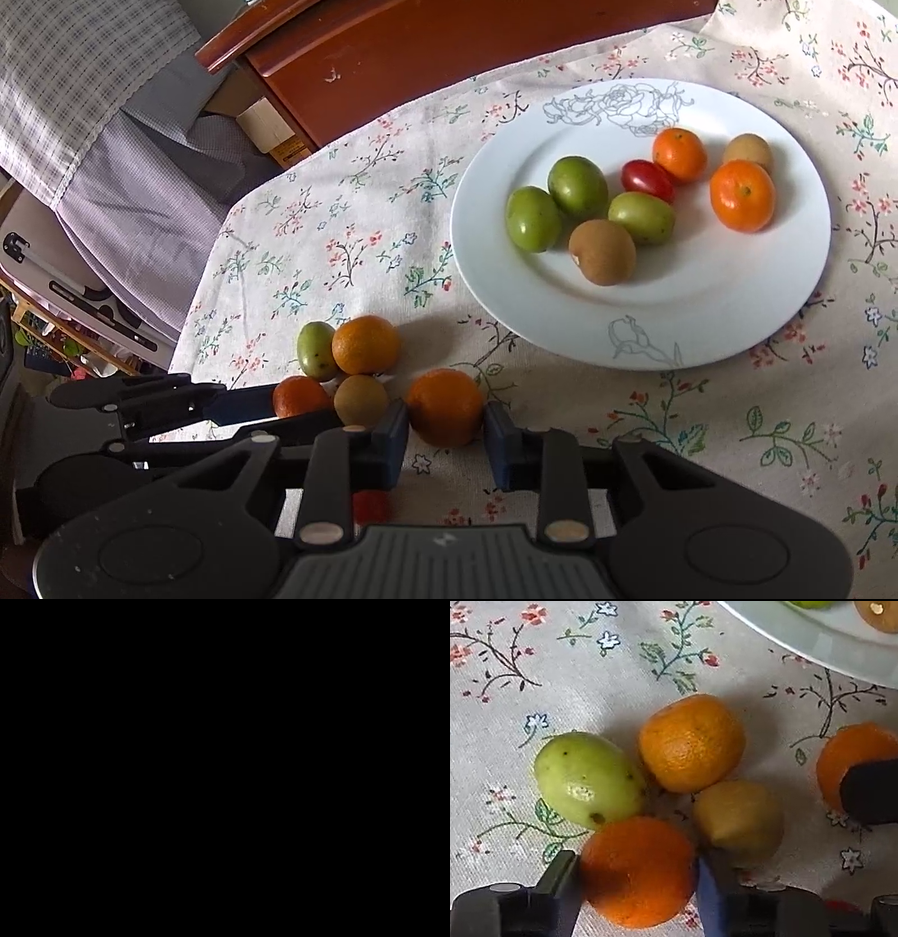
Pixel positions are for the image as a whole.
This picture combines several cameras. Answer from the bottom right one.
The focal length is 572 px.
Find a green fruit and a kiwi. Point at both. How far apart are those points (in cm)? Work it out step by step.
Green fruit: at (587, 778), depth ≈ 16.4 cm
Kiwi: at (736, 818), depth ≈ 16.2 cm
Offset in the image plane ≈ 4.4 cm
Depth offset = 16.4 − 16.2 = 0.2 cm
Total distance = √(offset in the image plane² + depth offset²) = √(4.4² + 0.2²) = 4.4 cm
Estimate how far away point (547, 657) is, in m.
0.218
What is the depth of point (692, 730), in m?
0.170
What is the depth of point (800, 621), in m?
0.228
